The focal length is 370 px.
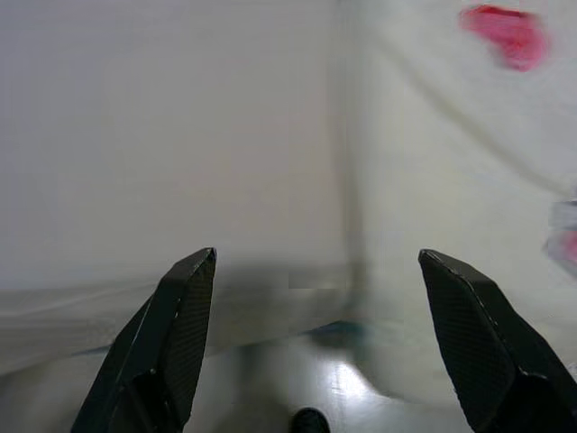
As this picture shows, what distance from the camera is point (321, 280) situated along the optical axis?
278 mm

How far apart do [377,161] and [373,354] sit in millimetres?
142

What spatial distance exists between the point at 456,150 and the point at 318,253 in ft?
0.435

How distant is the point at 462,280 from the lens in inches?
3.45

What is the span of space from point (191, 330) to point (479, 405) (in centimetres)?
6.5

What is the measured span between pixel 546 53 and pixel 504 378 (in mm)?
350

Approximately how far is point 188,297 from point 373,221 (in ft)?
0.663

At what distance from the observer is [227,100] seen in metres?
0.363

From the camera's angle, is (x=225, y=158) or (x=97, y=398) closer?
(x=97, y=398)

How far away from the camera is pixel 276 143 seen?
0.332 metres

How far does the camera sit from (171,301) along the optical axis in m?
0.079

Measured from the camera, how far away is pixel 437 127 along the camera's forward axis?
0.291 metres

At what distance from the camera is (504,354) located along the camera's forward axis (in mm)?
70

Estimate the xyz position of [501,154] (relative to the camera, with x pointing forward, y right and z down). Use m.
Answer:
(0.278, 0.163, -0.043)

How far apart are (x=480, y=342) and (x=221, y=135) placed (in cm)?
30.2

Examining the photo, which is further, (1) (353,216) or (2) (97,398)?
(1) (353,216)

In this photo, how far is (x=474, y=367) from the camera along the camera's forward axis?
3.13 inches

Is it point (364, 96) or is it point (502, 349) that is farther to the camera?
point (364, 96)

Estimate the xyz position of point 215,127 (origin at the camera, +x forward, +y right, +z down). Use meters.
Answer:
(0.348, -0.068, -0.080)

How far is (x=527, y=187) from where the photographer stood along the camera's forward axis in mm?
267

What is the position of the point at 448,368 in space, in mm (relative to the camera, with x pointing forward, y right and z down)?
(93, 41, 40)
